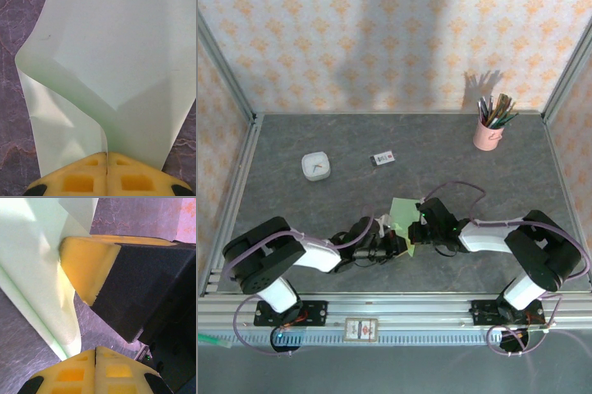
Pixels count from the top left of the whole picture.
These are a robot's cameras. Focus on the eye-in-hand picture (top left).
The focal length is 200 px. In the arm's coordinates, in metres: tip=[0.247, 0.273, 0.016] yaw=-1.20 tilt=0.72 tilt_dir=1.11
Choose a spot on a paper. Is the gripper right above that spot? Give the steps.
Paper: at (147, 41)
Where the gripper would land: (111, 161)
Error right in the picture ≈ 0.019 m
Error up in the picture ≈ 0.054 m
Picture right, in the arm's axes = (cos(yaw), sin(yaw)) = (cos(-1.20), sin(-1.20)) = (0.362, -0.932)
Picture up, in the arm's axes = (-sin(yaw), cos(yaw)) = (0.932, 0.362)
Move = error right × picture right + error up × picture up = 0.019 × (0.362, -0.932) + 0.054 × (0.932, 0.362) = (0.057, 0.002) m
Goal = tip + move = (0.247, 0.273) + (0.057, 0.002) = (0.304, 0.275) m
Length of the move = √(0.057² + 0.002²) = 0.057 m
Lined up (within 0.02 m)? 0.057 ≥ 0.02, so no
